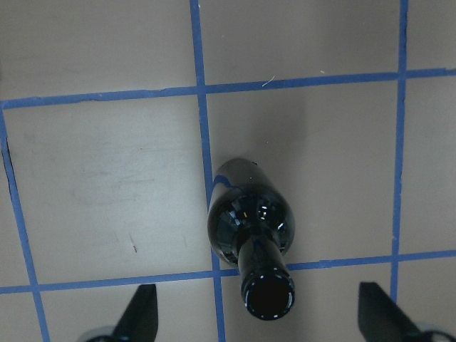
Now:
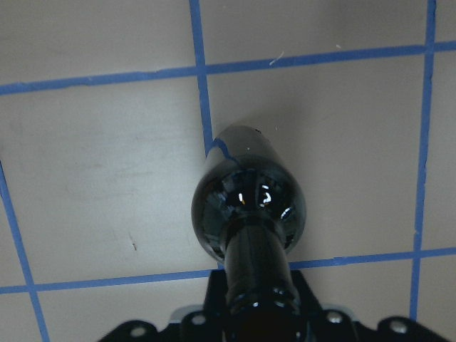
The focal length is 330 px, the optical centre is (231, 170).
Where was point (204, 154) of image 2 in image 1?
[201, 164]
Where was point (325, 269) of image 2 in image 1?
[311, 272]
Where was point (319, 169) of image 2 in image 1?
[305, 179]
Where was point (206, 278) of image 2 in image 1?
[201, 279]
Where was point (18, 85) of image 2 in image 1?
[34, 99]
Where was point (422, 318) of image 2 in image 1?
hidden
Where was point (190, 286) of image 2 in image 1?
[186, 287]
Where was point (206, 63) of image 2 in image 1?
[206, 84]
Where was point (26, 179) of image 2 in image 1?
[36, 185]
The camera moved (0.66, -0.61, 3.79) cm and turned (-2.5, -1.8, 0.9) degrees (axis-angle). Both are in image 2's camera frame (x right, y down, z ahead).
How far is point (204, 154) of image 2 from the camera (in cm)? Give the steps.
In image 1: (201, 164)
Lens distortion: small
Without the rotation = (201, 164) rotated by (2.5, 1.8, -0.9) degrees = (211, 150)
Parallax in x = 211 - 204 = 7 px, too small to triangulate
Depth ≈ 36.9 cm
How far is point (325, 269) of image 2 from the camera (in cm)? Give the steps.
In image 1: (311, 272)
Lens distortion: small
Without the rotation = (311, 272) rotated by (2.5, 1.8, -0.9) degrees = (322, 256)
Parallax in y = 256 - 269 = -13 px
Pixels from centre = 256 - 170 = 86 px
Depth = (focal length · move down - pixels from centre · move ahead) / parallax = (330 · (-0.61) - 86 · 3.79) / (-13) = (-201.3 - 325.94) / (-13) = -527.24 / (-13) = 40.6 cm
